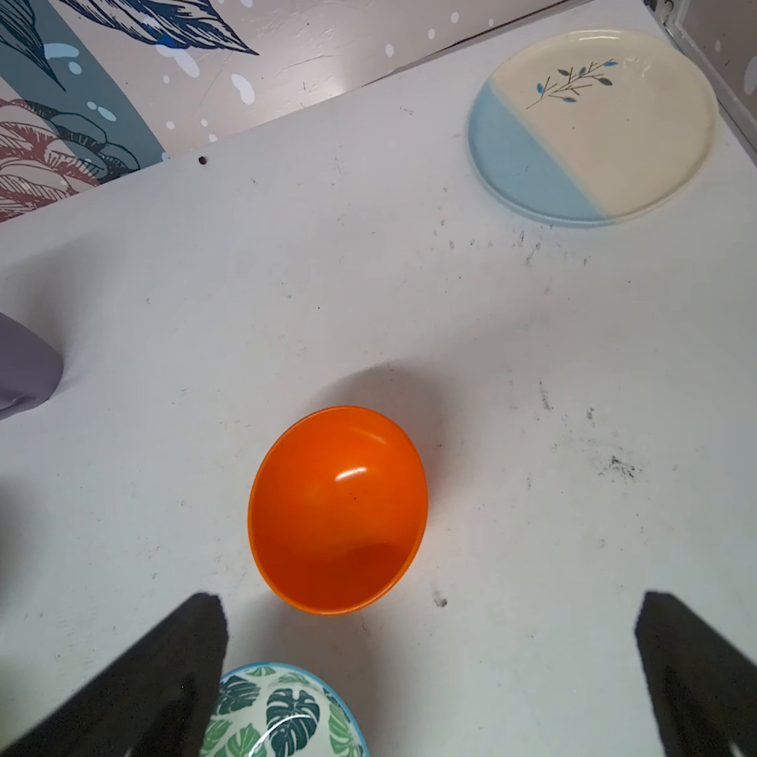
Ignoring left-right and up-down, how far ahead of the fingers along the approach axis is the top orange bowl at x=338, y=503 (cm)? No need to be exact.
17 centimetres
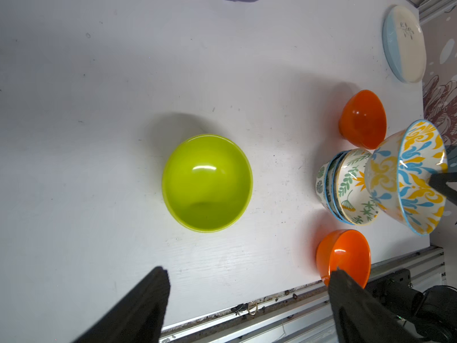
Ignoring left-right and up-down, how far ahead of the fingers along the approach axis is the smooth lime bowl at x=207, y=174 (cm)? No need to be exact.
18 centimetres
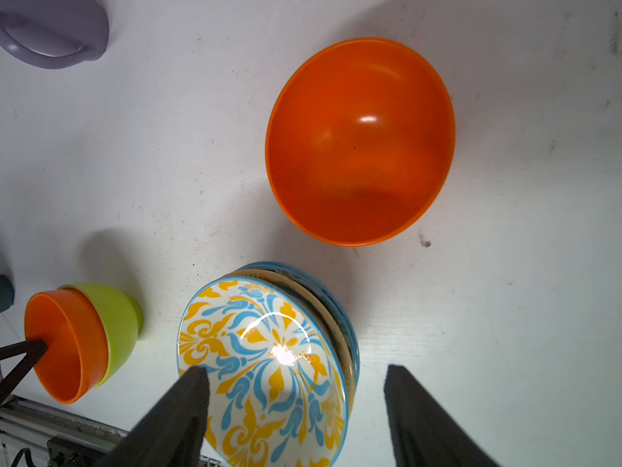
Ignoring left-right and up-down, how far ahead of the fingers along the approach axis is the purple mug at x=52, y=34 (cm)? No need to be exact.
24 centimetres
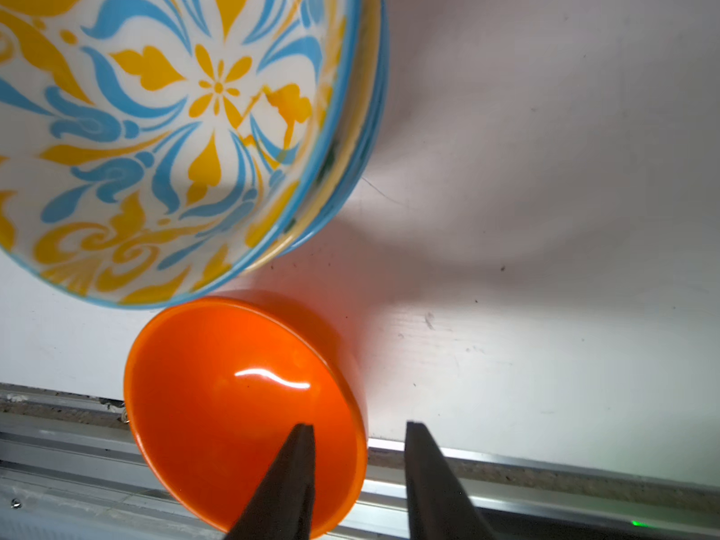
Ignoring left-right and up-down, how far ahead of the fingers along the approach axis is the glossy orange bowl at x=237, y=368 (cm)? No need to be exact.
6 centimetres
